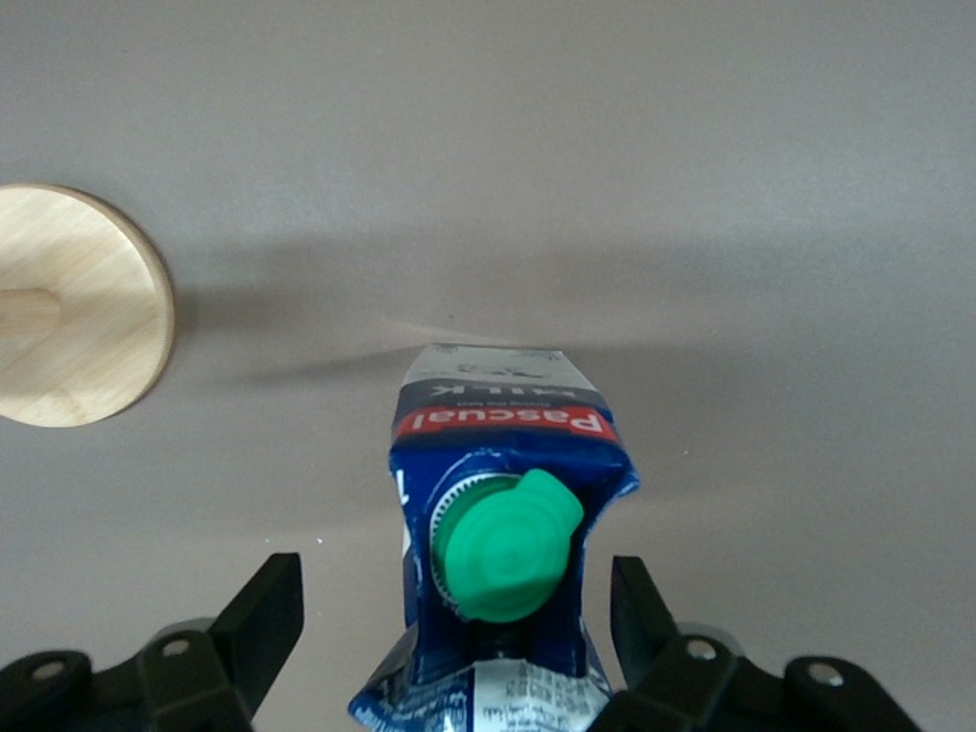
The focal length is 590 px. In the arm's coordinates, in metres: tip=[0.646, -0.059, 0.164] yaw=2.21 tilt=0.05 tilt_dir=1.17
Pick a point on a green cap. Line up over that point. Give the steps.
Green cap: pixel (504, 548)
Where the gripper would land: (455, 596)
Error right in the image ≈ 0.012 m
Error up in the image ≈ 0.028 m
Image right, in the arm's axes = (cos(yaw), sin(yaw)) = (cos(2.21), sin(2.21)) = (-0.597, 0.803)
Image up, in the arm's axes = (-sin(yaw), cos(yaw)) = (-0.803, -0.597)
Move = error right × image right + error up × image up = 0.012 × (-0.597, 0.803) + 0.028 × (-0.803, -0.597) = (-0.030, -0.007) m
Target = tip + move = (0.646, -0.059) + (-0.030, -0.007) = (0.616, -0.066) m
Distance to move = √((-0.030)² + (-0.007)²) = 0.031 m
Lined up before the move (within 0.02 m)? 0.031 ≥ 0.02, so no
